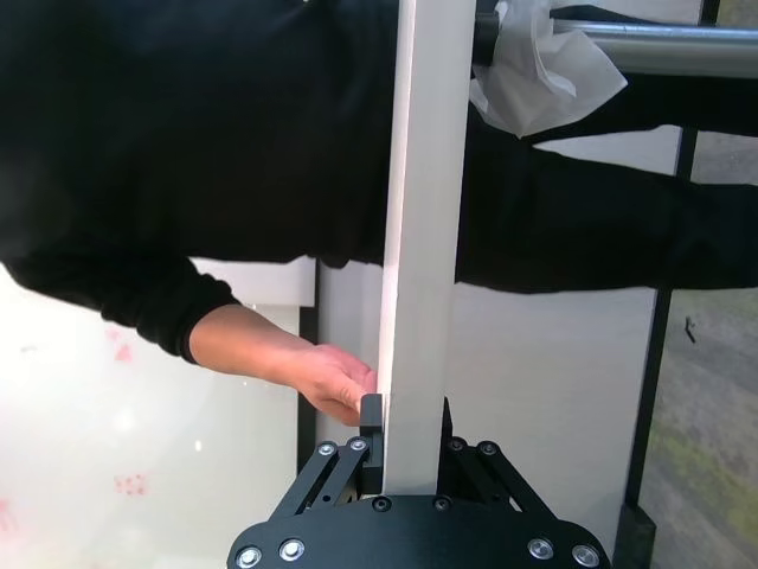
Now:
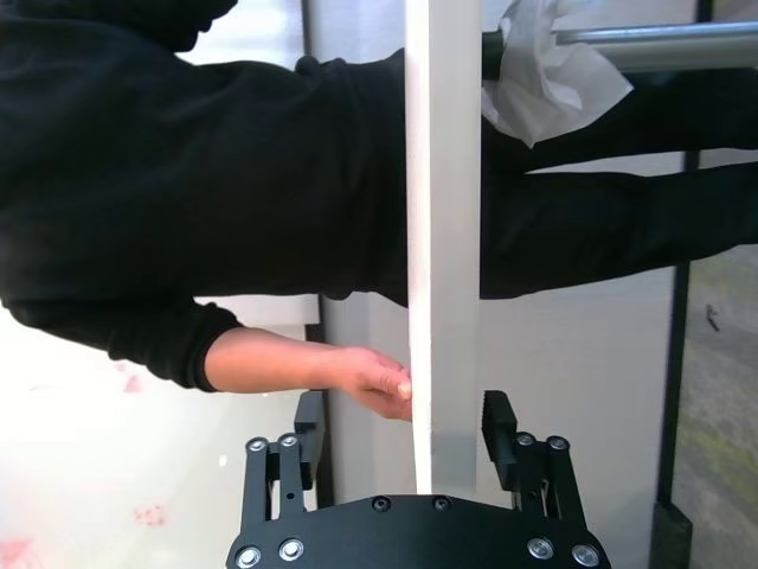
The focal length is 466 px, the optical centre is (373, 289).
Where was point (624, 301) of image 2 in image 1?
[609, 308]
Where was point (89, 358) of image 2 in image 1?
[82, 323]
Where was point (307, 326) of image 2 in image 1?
[302, 310]
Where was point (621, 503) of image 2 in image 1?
[590, 503]
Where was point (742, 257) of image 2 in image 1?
hidden
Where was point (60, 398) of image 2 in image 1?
[50, 361]
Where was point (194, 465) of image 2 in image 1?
[178, 437]
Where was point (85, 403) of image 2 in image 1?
[75, 368]
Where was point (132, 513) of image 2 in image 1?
[112, 481]
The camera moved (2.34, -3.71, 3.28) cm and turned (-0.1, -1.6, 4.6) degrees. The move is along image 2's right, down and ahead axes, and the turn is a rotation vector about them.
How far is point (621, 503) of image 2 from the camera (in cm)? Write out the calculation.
In image 1: (590, 503)
Lens distortion: small
With the camera's turn undone = (590, 503) rotated by (0.1, 1.6, -4.6) degrees = (623, 486)
Disparity in y = 486 - 503 = -17 px
Pixels from centre = 486 - 289 = 197 px
Depth = (focal length * move down - pixels from centre * move ahead) / disparity = (466 * (-3.71) - 197 * 3.28) / (-17) = (-1728.86 - 646.16) / (-17) = -2375.02 / (-17) = 139.7 cm
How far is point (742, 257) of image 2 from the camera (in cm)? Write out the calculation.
In image 1: hidden, so can't triangulate
Estimated depth ~ 106.2 cm
